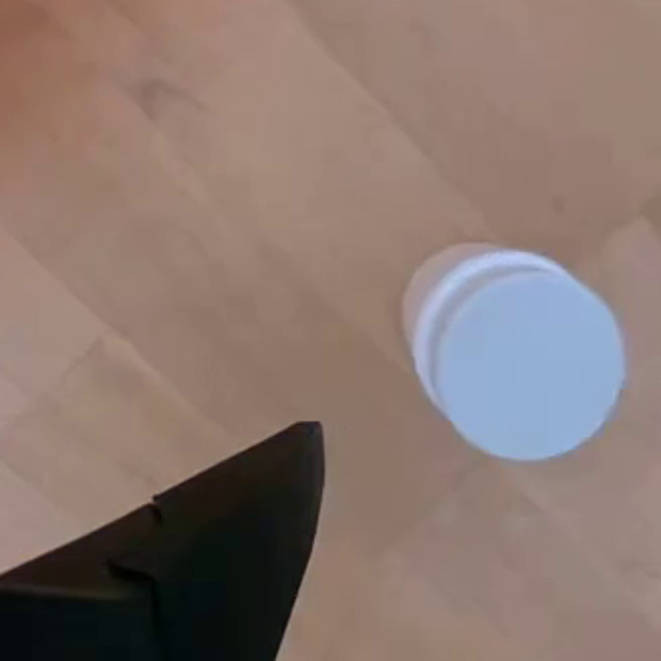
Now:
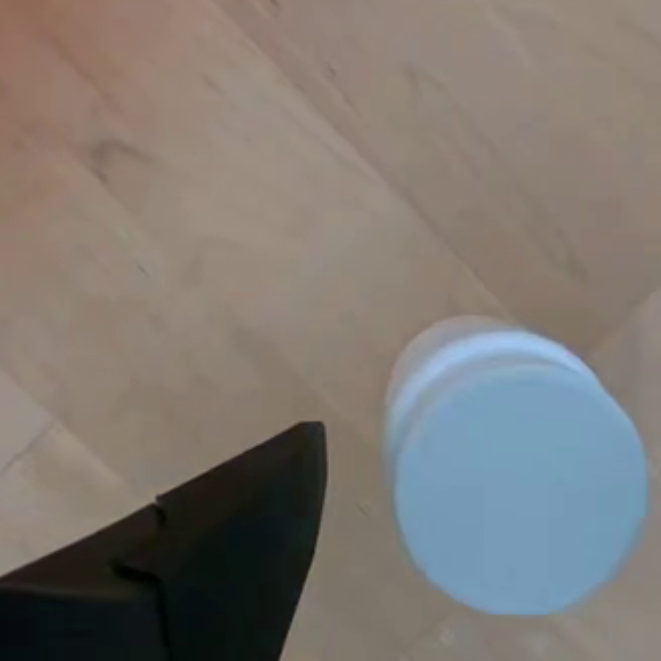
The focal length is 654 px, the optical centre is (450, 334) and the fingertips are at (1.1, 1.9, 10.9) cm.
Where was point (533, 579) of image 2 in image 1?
[538, 430]
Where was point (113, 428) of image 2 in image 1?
[162, 337]
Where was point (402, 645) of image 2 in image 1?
[419, 513]
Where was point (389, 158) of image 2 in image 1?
[401, 104]
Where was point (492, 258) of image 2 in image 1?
[488, 193]
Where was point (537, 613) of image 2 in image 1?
[540, 456]
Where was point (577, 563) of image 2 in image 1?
[571, 419]
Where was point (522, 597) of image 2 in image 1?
[531, 443]
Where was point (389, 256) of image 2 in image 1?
[401, 190]
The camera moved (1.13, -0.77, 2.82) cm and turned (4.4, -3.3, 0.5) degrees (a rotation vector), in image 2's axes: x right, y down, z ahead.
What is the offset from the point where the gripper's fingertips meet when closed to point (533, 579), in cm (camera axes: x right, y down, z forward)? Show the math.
Match in image 1: (538, 430)
Lens distortion: small
With the camera's turn undone = (538, 430) rotated by (-4.4, 3.3, -0.5) degrees = (579, 482)
Parallax in y = 482 - 579 = -97 px
Pixels from centre = 482 - 334 = 148 px
Depth = (focal length * move down - pixels from centre * move ahead) / parallax = (654 * (-0.77) - 148 * 2.82) / (-97) = (-503.58 - 417.36) / (-97) = -920.94 / (-97) = 9.5 cm
Right of the camera = (x - centre x) * depth / focal length = (533 - 450) * 9.5 / 654 = 1.2 cm
Down from the camera = (y - centre y) * depth / focal length = (579 - 334) * 9.5 / 654 = 3.6 cm
Offset = (right, down, depth) - fingertips = (1.2, 3.6, 9.5) - (1.1, 1.9, 10.9) = (0.1, 1.7, -1.4) cm
If I closed now, would that point be between the fingertips? maybe
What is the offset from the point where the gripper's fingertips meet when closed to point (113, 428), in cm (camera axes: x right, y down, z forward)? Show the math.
Match in image 1: (162, 337)
Lens distortion: small
With the camera's turn undone = (162, 337) rotated by (-4.4, 3.3, -0.5) degrees = (205, 389)
Parallax in x = 205 - 113 = 92 px
Pixels from centre = 205 - 450 = -245 px
Depth = (focal length * move right - pixels from centre * move ahead) / parallax = (654 * 1.13 - (-245) * 2.82) / 92 = (739.02 - (-690.9)) / 92 = 1429.92 / 92 = 15.5 cm
Right of the camera = (x - centre x) * depth / focal length = (113 - 450) * 15.5 / 654 = -8.0 cm
Down from the camera = (y - centre y) * depth / focal length = (428 - 334) * 15.5 / 654 = 2.2 cm
Offset = (right, down, depth) - fingertips = (-8.0, 2.2, 15.5) - (1.1, 1.9, 10.9) = (-9.1, 0.3, 4.6) cm
If I closed now, would that point be between the fingertips? no
